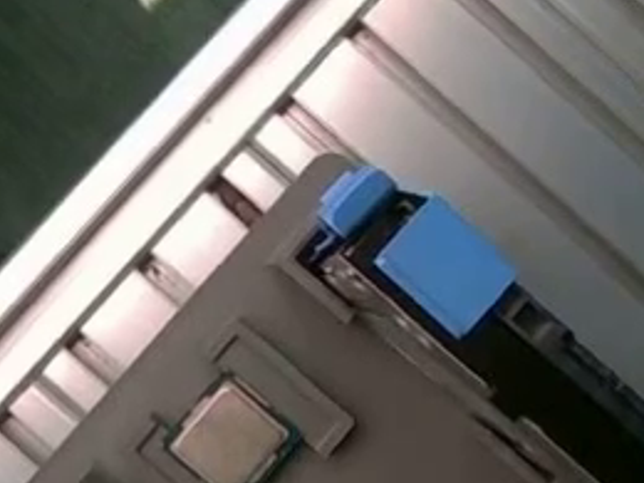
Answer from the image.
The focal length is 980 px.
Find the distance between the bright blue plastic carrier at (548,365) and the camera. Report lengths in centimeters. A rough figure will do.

22

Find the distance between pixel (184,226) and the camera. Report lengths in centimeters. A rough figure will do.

37

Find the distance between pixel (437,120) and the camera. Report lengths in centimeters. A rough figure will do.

38

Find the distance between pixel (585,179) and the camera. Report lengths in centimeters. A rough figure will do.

38

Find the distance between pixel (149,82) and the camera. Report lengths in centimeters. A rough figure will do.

121

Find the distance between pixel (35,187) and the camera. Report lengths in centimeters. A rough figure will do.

121

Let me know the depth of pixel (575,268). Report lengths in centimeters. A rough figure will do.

38

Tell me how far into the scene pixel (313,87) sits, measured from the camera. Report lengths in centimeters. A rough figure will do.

38

